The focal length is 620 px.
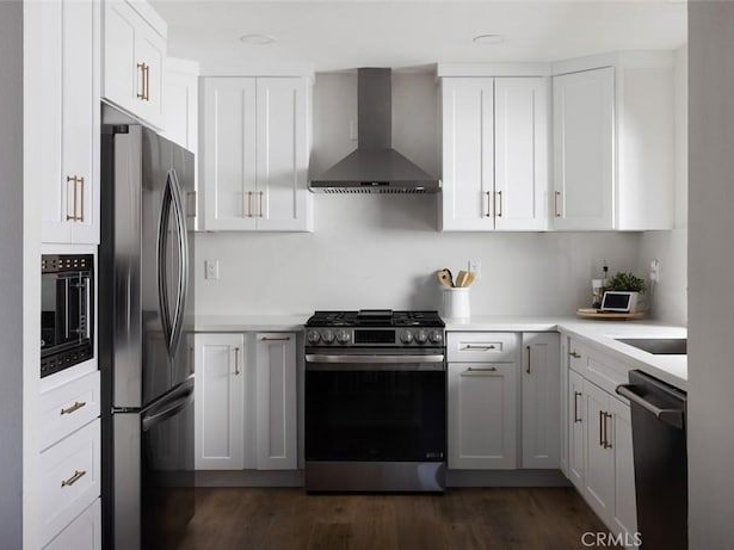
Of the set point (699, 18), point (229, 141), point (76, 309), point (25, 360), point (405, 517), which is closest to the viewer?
point (699, 18)

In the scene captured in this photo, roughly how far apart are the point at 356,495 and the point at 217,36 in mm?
2568

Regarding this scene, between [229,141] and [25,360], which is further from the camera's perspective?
[229,141]

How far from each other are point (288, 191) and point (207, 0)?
3.84 ft

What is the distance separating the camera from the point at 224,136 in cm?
365

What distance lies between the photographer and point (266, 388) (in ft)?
11.4

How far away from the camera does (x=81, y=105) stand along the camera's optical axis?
6.64ft

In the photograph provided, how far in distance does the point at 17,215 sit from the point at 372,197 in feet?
8.35

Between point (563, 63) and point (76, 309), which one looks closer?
point (76, 309)

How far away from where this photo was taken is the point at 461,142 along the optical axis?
3.66 meters

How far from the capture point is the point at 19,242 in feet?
5.42

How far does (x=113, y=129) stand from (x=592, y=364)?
2.29 m

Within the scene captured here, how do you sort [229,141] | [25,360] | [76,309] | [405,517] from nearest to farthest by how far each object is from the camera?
[25,360] < [76,309] < [405,517] < [229,141]

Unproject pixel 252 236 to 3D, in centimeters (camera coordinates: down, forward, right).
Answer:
(-25, 397, -74)

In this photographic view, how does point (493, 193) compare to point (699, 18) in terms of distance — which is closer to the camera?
point (699, 18)

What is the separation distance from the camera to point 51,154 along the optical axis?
1.85 m

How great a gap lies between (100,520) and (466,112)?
280 cm

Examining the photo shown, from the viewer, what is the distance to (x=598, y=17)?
117 inches

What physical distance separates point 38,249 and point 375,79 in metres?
2.57

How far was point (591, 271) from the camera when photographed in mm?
3958

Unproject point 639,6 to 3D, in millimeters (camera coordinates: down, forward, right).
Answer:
(-1228, 2831, 1245)

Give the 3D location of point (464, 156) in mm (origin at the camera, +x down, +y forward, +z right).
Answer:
(-699, 3661, 579)

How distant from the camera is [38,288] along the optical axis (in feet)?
5.65
